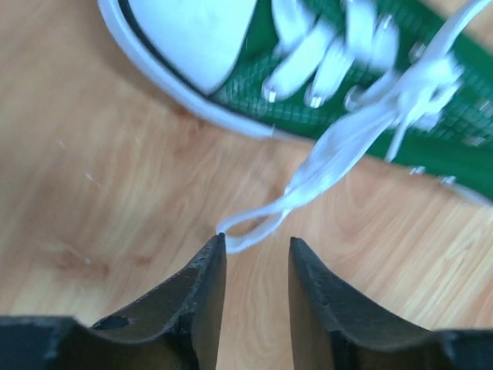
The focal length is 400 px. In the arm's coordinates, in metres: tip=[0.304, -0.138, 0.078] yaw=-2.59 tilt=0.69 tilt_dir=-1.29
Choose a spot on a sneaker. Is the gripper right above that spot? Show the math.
Sneaker: at (312, 54)
Going straight down, the gripper lands at: (229, 202)
Error right in the picture ~ 0.024 m
Error up in the picture ~ 0.069 m
Picture right, in the arm's axes = (cos(yaw), sin(yaw)) = (cos(-2.59), sin(-2.59)) = (-0.852, -0.524)
Picture up, in the arm's axes = (-sin(yaw), cos(yaw)) = (0.524, -0.852)
Move = error right * picture right + error up * picture up = 0.024 * (-0.852, -0.524) + 0.069 * (0.524, -0.852) = (0.016, -0.071) m
Goal = tip + move = (0.304, -0.138) + (0.016, -0.071) = (0.320, -0.209) m
Length of the move = sqrt(0.016**2 + (-0.071)**2) = 0.073 m
Lined up (within 0.02 m)? 0.073 >= 0.02, so no
